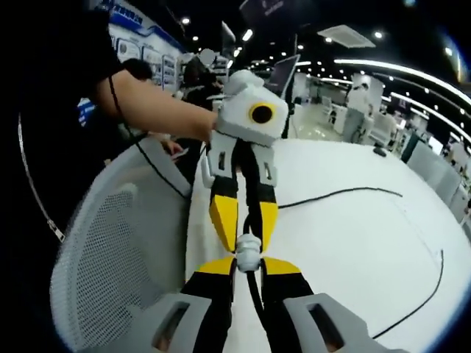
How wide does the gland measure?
1.9 centimetres
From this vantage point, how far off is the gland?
11.4 centimetres
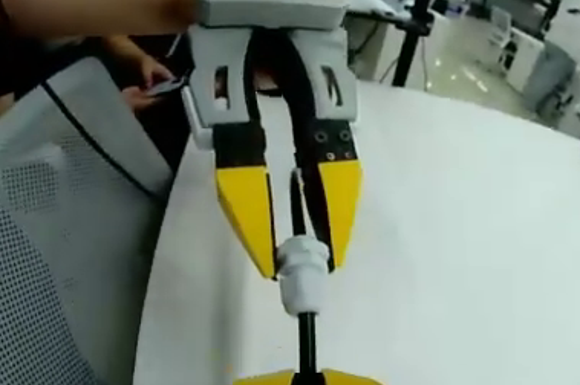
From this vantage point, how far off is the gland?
12.5 centimetres
